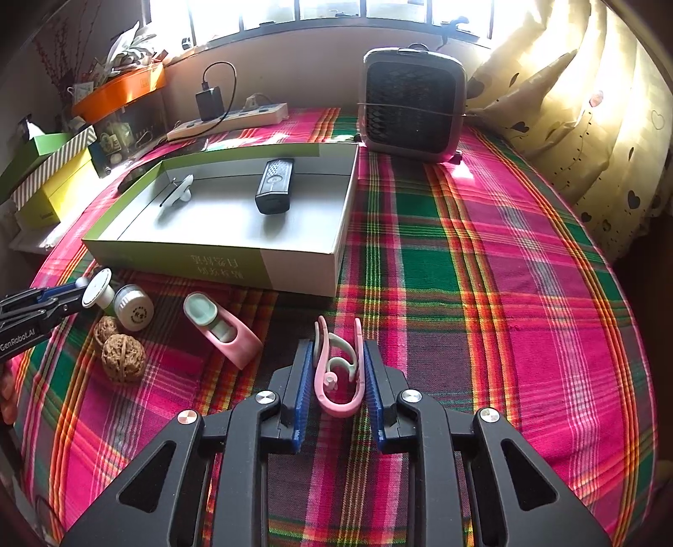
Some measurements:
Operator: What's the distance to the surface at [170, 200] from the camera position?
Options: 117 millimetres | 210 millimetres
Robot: 210 millimetres
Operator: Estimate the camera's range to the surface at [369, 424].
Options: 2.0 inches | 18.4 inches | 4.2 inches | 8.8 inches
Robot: 4.2 inches
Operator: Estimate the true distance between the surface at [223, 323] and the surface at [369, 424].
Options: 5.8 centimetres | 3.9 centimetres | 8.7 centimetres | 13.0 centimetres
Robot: 8.7 centimetres
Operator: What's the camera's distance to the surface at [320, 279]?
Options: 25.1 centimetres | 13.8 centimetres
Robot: 13.8 centimetres
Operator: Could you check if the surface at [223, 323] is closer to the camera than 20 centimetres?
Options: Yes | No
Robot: Yes
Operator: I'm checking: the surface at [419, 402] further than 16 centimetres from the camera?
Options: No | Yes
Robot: No
